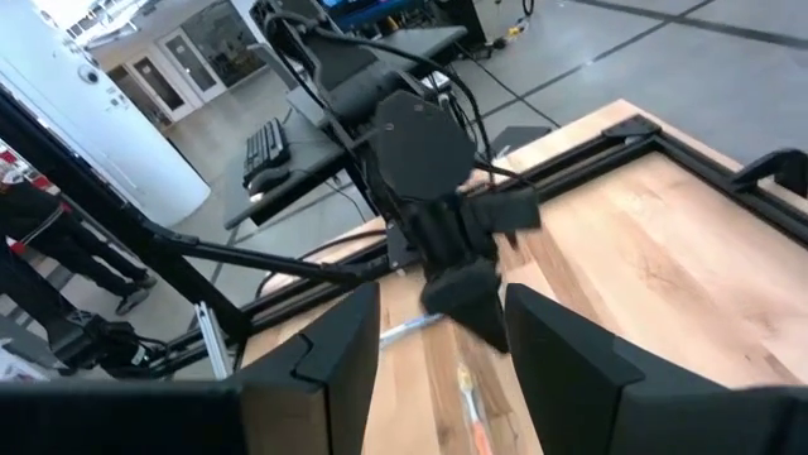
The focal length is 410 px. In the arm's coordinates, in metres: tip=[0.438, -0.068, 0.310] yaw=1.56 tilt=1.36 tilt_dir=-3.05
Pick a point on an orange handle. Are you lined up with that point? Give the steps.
Orange handle: at (481, 437)
Where the gripper would land if lowered straight down: below the picture
Offset right in the picture ≈ -0.085 m
Offset up in the picture ≈ 0.140 m
Picture right, in the arm's axes = (cos(yaw), sin(yaw)) = (cos(1.56), sin(1.56)) = (0.011, 1.000)
Picture up, in the arm's axes = (-sin(yaw), cos(yaw)) = (-1.000, 0.011)
Move = offset right × picture right + offset up × picture up = -0.085 × (0.011, 1.000) + 0.140 × (-1.000, 0.011) = (-0.141, -0.083) m
Goal = tip + move = (0.438, -0.068) + (-0.141, -0.083) = (0.297, -0.151) m
Distance to move = √((-0.141)² + (-0.083)²) = 0.164 m
Lined up (within 0.02 m)? 0.164 ≥ 0.02, so no
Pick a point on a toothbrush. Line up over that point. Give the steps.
Toothbrush: at (463, 377)
Where the gripper would land if lowered straight down: below the picture
Offset right in the picture ≈ -0.093 m
Offset up in the picture ≈ 0.211 m
Picture right, in the arm's axes = (cos(yaw), sin(yaw)) = (cos(1.56), sin(1.56)) = (0.011, 1.000)
Picture up, in the arm's axes = (-sin(yaw), cos(yaw)) = (-1.000, 0.011)
Move = offset right × picture right + offset up × picture up = -0.093 × (0.011, 1.000) + 0.211 × (-1.000, 0.011) = (-0.212, -0.091) m
Goal = tip + move = (0.438, -0.068) + (-0.212, -0.091) = (0.226, -0.159) m
Distance to move = √((-0.212)² + (-0.091)²) = 0.231 m
Lined up before the move (within 0.02 m)? 0.231 ≥ 0.02, so no
